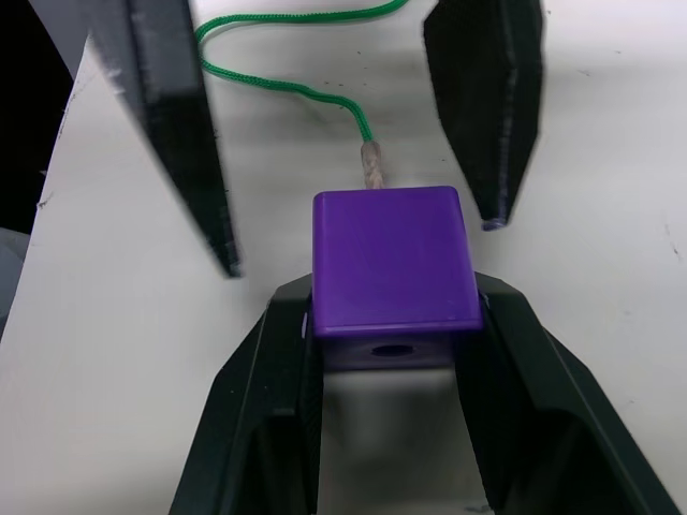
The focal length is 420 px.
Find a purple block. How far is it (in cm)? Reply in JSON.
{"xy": [394, 287], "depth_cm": 7.1}
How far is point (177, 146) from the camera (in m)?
0.07
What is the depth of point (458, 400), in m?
0.09
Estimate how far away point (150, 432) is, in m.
0.09
